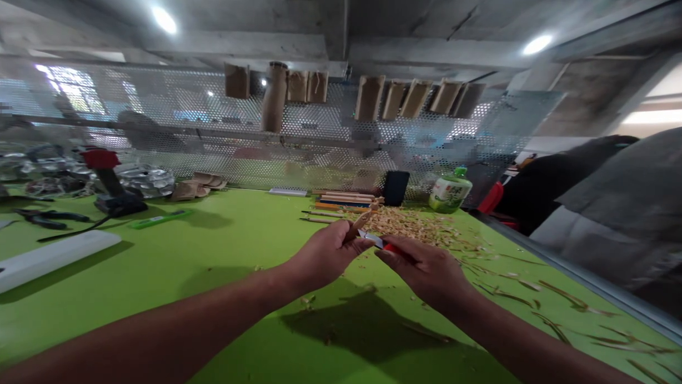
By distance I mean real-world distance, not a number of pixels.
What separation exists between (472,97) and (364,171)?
0.415m

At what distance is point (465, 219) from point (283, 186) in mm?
689

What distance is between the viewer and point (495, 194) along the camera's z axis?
1515mm

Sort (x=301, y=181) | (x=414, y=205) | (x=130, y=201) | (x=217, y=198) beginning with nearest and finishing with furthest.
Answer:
(x=130, y=201) < (x=217, y=198) < (x=414, y=205) < (x=301, y=181)

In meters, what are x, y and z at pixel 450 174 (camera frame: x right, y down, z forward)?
(0.393, -0.086, 0.706)

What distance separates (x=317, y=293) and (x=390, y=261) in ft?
0.485

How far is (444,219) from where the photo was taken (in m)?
0.641

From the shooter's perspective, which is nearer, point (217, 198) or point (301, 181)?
point (217, 198)

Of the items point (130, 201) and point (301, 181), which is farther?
point (301, 181)

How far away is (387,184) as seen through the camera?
0.699 meters

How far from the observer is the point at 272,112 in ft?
1.641

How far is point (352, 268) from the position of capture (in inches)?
13.84

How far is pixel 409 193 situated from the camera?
83.0 centimetres

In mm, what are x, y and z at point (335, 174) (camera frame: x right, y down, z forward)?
(-30, -111, 871)

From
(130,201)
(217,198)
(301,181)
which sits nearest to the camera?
(130,201)

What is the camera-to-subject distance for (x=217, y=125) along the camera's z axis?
7.006 meters

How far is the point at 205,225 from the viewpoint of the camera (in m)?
0.411

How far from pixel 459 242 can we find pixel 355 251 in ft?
1.323

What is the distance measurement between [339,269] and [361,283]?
0.138 metres

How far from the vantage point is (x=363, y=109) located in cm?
55.6

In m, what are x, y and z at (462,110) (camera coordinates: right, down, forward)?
(0.363, -0.329, 0.591)

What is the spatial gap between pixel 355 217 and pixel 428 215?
0.871 feet
